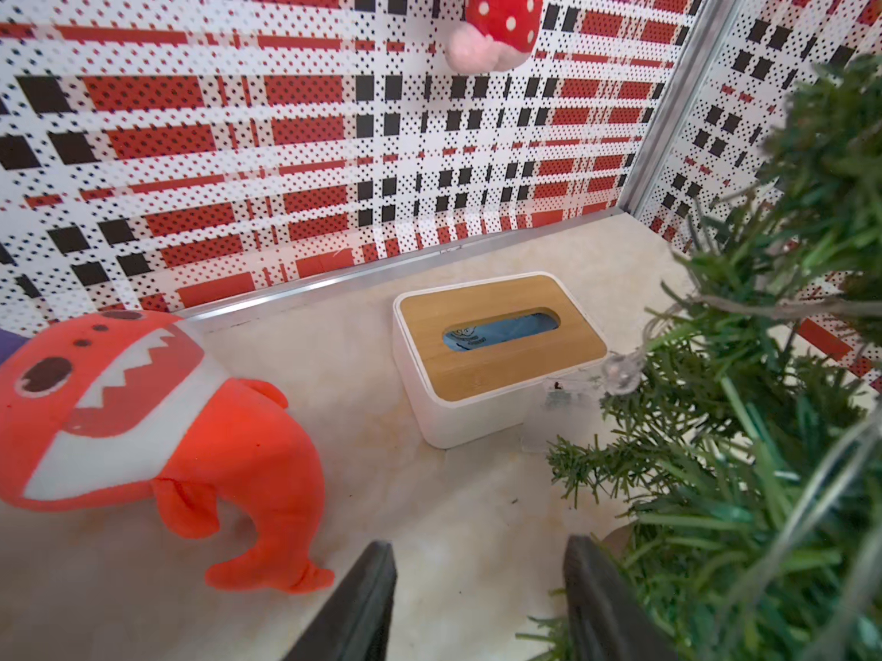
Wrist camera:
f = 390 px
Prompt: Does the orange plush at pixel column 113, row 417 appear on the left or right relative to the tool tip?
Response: For alignment with the orange plush at pixel column 113, row 417, the direction of travel is left.

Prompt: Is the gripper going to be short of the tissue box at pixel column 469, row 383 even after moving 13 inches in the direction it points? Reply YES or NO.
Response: NO

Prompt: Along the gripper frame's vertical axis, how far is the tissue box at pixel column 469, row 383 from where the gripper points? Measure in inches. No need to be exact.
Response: For the arm to point straight at the tissue box at pixel column 469, row 383, its up/down shift in the gripper's frame is 3 inches down.

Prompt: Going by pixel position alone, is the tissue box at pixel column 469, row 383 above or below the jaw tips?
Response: The tissue box at pixel column 469, row 383 appears above the jaw tips in the picture.

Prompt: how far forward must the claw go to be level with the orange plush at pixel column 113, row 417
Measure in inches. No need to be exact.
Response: In the gripper's forward direction, the gap from the tips to the orange plush at pixel column 113, row 417 measures 4 inches.

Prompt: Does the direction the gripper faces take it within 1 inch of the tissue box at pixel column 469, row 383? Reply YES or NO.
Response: NO

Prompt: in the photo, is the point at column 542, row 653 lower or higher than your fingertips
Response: The point at column 542, row 653 is lower in the photo.

